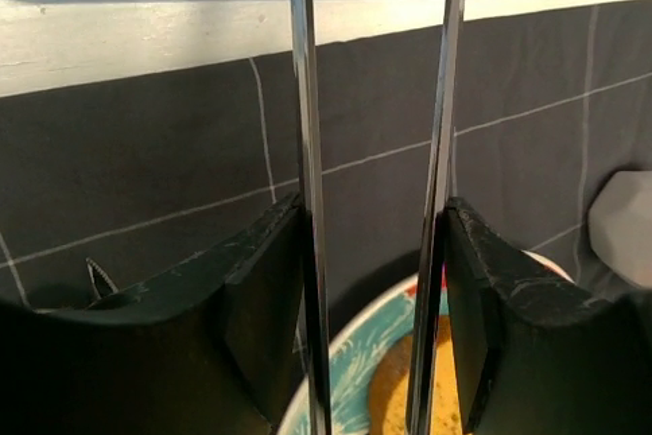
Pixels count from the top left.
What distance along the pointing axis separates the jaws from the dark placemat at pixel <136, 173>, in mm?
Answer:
around 37 millimeters
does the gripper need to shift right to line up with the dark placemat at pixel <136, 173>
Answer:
no
